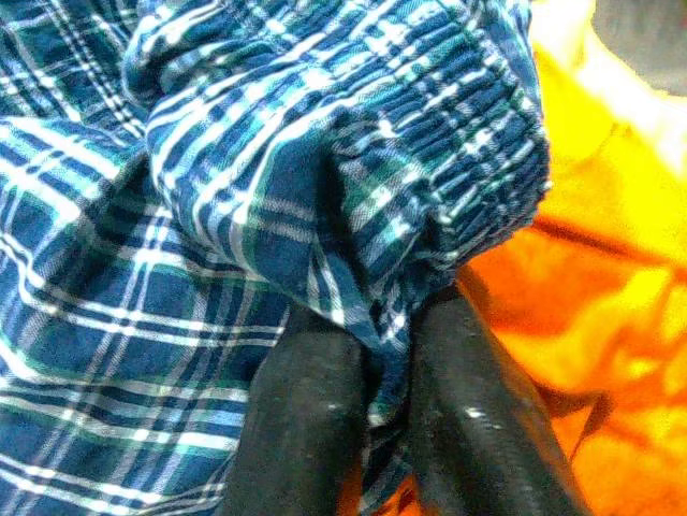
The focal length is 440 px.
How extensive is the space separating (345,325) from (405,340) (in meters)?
0.010

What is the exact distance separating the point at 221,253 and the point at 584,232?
0.123m

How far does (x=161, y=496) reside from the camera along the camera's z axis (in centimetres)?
9.0

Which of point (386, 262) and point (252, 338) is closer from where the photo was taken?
point (386, 262)

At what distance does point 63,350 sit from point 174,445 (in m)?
0.029

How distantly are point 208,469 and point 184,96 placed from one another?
74mm

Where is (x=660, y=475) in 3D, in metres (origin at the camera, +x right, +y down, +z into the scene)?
(0.117, 0.080, 0.160)

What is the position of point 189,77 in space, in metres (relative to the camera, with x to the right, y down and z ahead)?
(-0.027, -0.031, 0.074)

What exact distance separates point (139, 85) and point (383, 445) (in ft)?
0.248

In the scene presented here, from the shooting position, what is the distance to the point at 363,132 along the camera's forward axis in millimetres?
67

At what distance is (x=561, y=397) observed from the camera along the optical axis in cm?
14.7

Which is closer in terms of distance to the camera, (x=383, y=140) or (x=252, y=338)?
(x=383, y=140)

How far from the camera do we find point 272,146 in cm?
6.3

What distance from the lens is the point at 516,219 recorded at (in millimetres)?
83

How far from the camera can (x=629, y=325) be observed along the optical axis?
14.8 centimetres

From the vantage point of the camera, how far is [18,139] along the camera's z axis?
0.285 feet

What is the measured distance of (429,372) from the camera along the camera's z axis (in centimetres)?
6.4

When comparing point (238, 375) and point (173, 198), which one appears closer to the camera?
point (173, 198)

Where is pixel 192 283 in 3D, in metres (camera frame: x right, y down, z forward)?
(-0.031, 0.005, 0.086)

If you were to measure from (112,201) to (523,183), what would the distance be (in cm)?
7.8

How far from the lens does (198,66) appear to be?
0.239 feet
